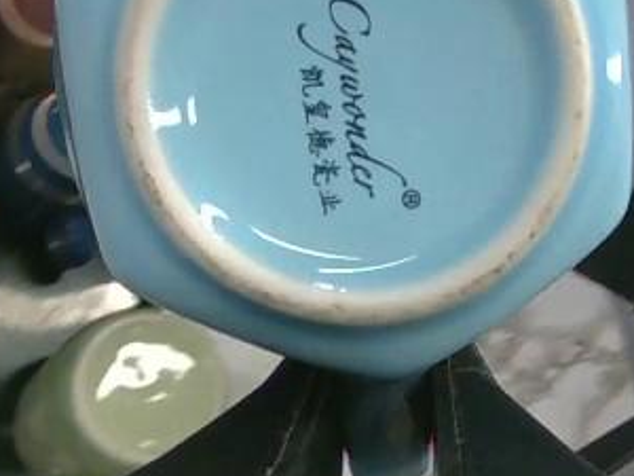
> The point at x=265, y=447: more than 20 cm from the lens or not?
No
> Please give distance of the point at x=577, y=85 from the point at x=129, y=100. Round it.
Around 4 cm
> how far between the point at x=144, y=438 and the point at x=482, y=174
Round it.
Around 34 cm
